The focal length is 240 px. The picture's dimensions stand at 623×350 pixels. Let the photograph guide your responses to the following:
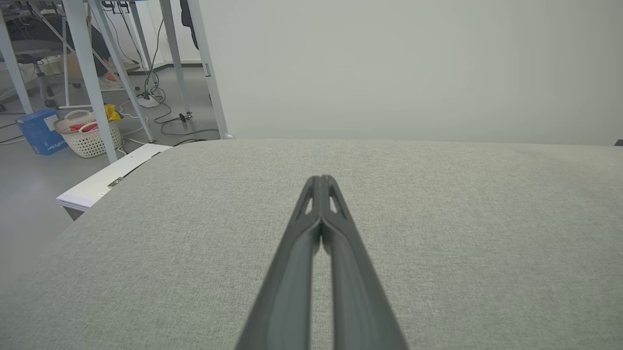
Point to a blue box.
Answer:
(39, 132)

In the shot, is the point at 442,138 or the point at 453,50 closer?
the point at 453,50

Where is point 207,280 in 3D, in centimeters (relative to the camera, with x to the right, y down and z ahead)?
(-9.8, 10.8, 22.1)

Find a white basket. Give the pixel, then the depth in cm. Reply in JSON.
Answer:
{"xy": [90, 138], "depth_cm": 110.6}

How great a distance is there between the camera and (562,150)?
16.45 inches

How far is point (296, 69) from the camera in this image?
615 mm

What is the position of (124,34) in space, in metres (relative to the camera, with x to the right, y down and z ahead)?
(-1.690, -1.204, 2.070)

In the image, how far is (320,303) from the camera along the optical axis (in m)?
0.201

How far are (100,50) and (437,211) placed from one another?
2631mm

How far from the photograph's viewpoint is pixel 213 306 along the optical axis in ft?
0.664

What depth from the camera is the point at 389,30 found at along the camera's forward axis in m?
0.538

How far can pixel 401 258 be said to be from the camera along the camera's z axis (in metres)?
0.230

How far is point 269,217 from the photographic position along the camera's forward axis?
281mm

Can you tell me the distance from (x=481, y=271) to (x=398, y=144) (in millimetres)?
265

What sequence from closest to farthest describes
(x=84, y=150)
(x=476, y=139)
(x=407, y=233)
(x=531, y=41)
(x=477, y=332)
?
(x=477, y=332), (x=407, y=233), (x=531, y=41), (x=476, y=139), (x=84, y=150)

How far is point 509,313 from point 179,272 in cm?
29.7

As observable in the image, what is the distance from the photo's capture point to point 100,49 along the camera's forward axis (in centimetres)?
184.1

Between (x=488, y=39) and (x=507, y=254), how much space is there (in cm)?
52.0

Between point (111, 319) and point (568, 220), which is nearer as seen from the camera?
point (111, 319)
